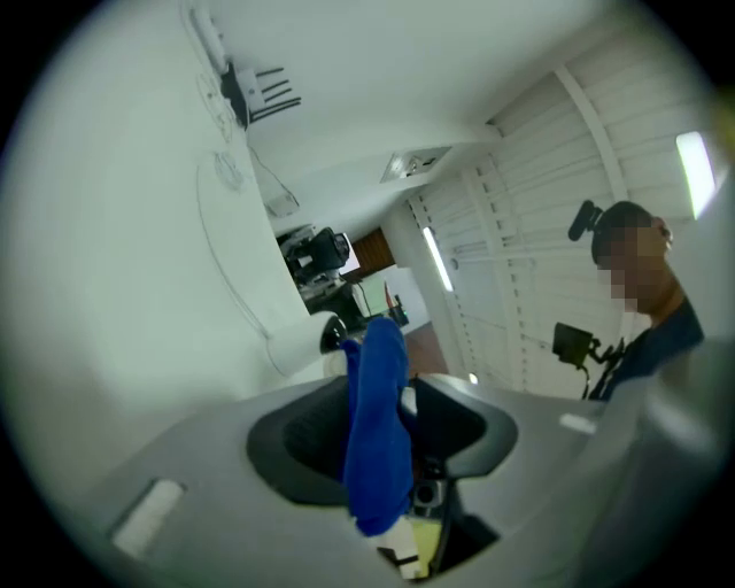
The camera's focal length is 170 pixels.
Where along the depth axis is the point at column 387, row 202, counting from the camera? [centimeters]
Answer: 284.7
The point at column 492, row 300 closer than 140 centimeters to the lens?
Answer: no
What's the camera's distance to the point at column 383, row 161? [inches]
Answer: 44.2
